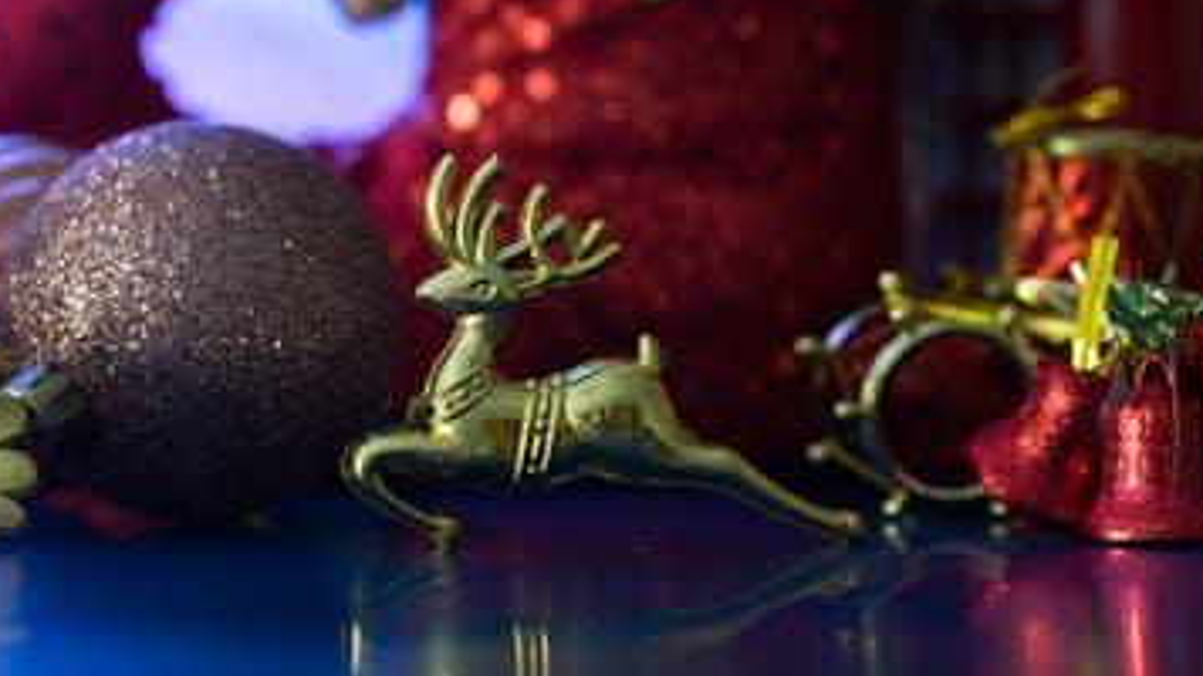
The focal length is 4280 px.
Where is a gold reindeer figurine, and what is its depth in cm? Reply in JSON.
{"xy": [538, 407], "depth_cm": 59.9}
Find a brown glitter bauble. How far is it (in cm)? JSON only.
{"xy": [207, 316], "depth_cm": 60.9}
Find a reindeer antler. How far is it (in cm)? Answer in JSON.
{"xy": [505, 258], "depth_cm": 60.3}
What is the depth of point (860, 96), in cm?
72.7
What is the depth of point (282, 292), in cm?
61.1
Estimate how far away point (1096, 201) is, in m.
0.67
